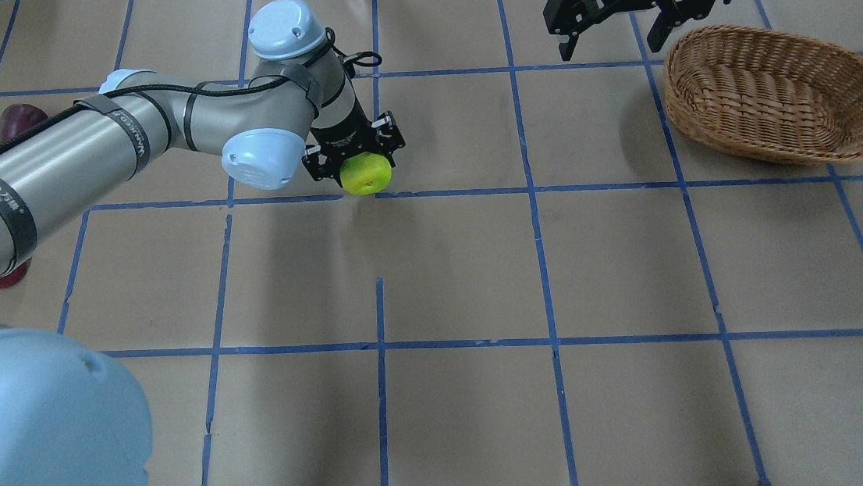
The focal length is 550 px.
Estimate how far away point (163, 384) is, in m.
0.777
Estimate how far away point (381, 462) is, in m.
0.719
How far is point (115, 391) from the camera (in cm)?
25.5
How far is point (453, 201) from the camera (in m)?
0.872
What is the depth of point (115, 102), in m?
0.508
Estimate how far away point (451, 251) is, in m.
0.838
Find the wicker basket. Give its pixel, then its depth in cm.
(772, 96), 89.9 cm
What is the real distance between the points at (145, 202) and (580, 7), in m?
0.710
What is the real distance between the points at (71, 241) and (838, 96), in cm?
126.0
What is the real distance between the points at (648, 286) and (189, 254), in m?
0.698
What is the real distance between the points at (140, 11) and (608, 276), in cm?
98.3
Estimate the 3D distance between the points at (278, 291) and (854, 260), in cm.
85.1
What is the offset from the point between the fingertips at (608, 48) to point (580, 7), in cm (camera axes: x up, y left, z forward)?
2.7, 4.6, -4.4
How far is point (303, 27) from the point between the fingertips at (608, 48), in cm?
31.8
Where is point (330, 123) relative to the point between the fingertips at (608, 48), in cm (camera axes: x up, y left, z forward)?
-6.2, 29.7, 10.6
